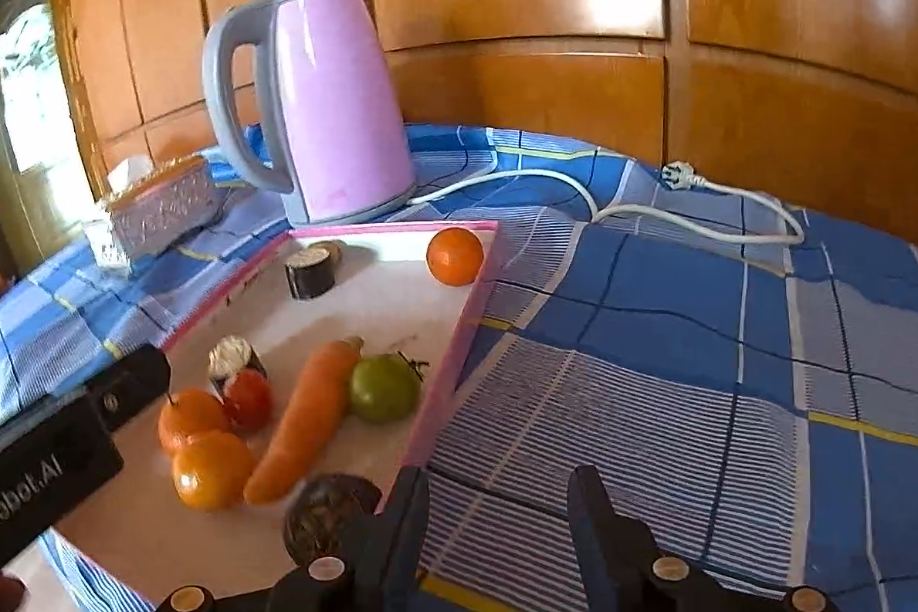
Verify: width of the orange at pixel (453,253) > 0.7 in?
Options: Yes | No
Yes
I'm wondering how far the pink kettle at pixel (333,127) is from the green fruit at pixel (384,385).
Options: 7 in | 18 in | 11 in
11 in
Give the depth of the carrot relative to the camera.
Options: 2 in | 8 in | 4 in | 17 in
8 in
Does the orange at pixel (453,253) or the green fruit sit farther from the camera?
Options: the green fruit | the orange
the orange
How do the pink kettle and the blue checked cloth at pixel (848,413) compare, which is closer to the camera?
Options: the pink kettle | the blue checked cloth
the blue checked cloth
